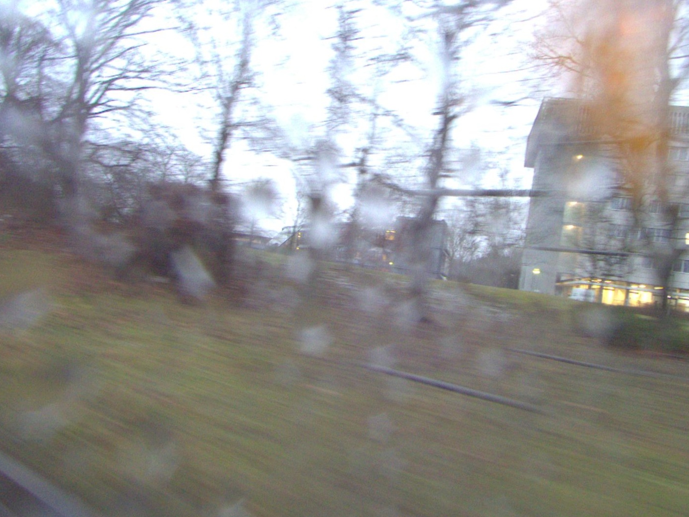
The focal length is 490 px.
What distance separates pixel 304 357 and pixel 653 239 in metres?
11.6

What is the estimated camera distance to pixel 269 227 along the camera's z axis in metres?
12.8

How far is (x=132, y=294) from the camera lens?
999 cm

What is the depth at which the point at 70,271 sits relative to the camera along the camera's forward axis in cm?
1038

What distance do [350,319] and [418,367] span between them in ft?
18.4

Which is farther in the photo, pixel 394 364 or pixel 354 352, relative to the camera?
pixel 354 352

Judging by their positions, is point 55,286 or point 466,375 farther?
point 55,286

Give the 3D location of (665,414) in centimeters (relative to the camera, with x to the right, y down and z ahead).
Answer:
(413, 193, 586)

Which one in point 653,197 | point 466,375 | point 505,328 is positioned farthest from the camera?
point 505,328

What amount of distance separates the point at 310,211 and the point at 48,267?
584 cm

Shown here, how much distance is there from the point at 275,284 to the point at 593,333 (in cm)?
1066

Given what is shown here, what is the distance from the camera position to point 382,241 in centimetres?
4378

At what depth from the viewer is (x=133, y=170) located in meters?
13.7

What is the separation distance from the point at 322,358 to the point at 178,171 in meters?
10.9

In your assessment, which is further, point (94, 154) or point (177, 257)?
point (94, 154)

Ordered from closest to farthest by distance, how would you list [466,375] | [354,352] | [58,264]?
1. [466,375]
2. [354,352]
3. [58,264]

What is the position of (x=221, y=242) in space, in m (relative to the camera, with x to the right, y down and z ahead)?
(-2.87, -0.36, 11.66)

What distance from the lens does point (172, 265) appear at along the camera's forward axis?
11.4 m

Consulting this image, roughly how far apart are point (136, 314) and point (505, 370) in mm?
6533

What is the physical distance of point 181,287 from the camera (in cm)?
1140

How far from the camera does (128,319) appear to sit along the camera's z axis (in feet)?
27.1

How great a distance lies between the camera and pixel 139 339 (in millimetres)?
6913

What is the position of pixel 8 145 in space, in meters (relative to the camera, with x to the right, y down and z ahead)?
(-8.11, -2.62, 12.62)
